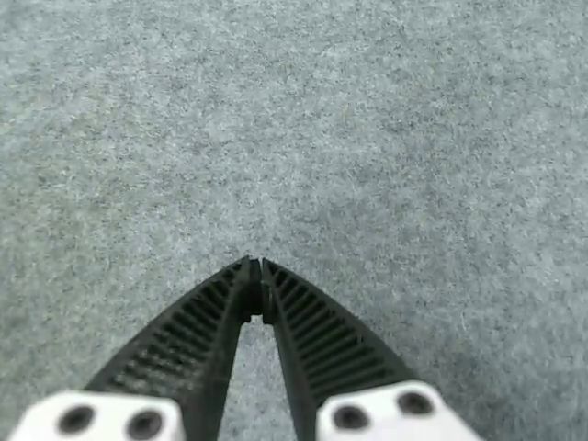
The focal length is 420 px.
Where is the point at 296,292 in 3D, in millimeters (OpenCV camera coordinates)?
(2, 21, 114)

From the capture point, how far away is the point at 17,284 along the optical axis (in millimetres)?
173

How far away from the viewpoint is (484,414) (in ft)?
0.532

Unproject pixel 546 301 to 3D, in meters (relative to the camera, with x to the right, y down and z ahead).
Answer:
(0.108, 0.037, 0.176)

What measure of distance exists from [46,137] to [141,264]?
78 millimetres

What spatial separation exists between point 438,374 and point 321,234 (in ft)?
0.238

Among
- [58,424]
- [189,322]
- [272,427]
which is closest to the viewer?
[58,424]

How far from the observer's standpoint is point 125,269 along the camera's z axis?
0.177 m

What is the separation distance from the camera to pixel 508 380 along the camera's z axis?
166 mm

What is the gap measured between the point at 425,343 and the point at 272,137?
11.3 cm

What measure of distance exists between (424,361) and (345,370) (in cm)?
9.4

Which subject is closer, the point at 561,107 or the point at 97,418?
the point at 97,418

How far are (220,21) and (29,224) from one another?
13.5cm

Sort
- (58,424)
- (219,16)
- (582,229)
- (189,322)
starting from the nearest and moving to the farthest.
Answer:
(58,424) < (189,322) < (582,229) < (219,16)

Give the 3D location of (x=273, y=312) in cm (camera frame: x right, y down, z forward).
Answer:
(-0.4, 2.7, 11.5)

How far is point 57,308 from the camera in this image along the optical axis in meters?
0.171

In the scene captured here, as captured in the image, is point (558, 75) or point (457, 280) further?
point (558, 75)

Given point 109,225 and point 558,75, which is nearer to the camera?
point 109,225

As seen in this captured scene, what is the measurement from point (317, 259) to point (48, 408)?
12.1 centimetres

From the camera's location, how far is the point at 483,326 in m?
0.172

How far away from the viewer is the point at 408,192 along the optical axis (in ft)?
0.627

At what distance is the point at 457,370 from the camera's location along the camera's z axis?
16.6 centimetres

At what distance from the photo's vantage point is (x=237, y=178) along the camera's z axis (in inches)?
7.52
